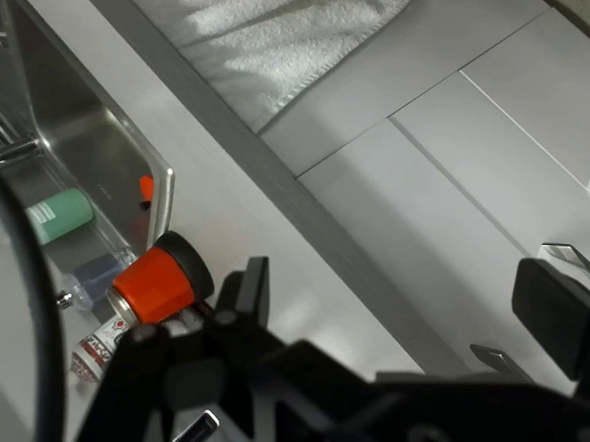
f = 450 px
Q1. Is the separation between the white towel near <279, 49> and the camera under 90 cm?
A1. yes

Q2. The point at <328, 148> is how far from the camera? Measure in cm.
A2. 64.3

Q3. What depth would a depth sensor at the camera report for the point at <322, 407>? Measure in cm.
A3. 8.2

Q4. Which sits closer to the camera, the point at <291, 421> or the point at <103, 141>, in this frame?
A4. point at <291, 421>

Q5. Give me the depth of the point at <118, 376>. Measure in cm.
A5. 9.6

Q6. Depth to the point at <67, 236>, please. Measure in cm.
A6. 104.7

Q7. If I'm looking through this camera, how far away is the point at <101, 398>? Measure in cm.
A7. 9.0

